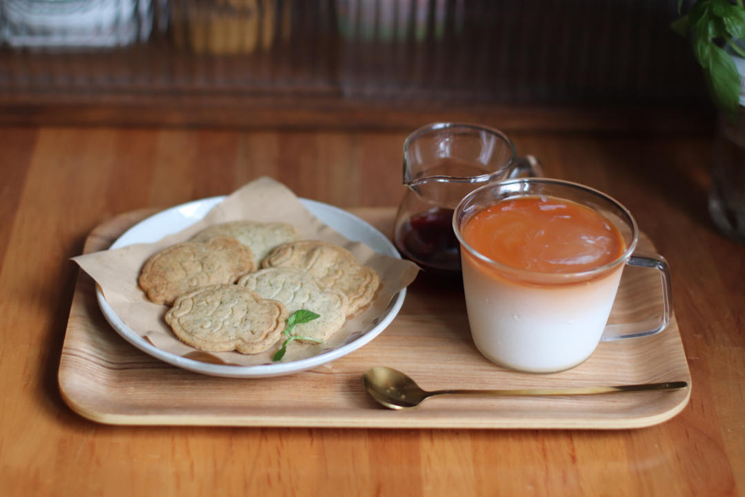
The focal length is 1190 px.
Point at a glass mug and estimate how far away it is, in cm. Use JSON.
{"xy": [549, 299], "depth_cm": 56.4}
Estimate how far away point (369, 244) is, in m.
0.68
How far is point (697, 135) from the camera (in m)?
0.87
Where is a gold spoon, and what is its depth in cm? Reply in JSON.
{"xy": [413, 395], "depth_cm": 58.4}
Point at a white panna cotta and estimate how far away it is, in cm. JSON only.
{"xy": [540, 281], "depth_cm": 56.0}
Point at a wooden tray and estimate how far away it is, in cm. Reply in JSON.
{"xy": [403, 347], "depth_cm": 62.2}
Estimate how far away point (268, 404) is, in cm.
58.0
